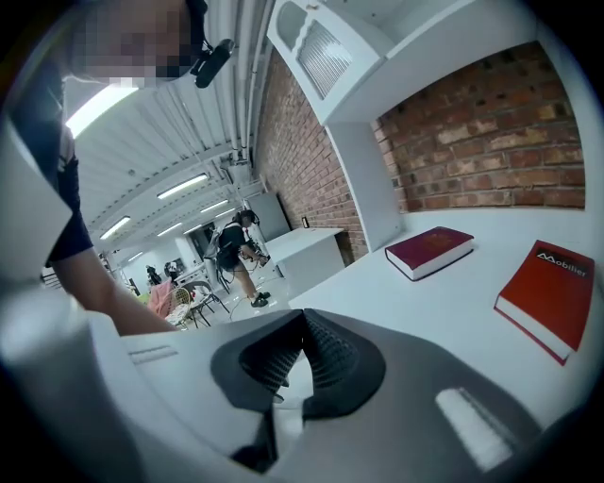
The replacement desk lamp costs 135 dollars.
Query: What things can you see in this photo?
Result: There are two red-covered books on a white surface, a white cabinet, brick walls, ceiling lights, chairs, people and a dark gripper.
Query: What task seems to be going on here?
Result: It looks like someone is getting ready to pick up or move books on a white desk, though the exact task isn't clear.
Query: Is the spot at (x=398, y=174) at a shallower depth than the person located at (x=237, y=246)?
Result: yes
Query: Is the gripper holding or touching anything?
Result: No, the gripper doesn't appear to be holding anything.
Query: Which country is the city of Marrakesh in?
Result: Marrakesh is in Morocco.
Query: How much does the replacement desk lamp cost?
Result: The replacement desk lamp costs 135 dollars.
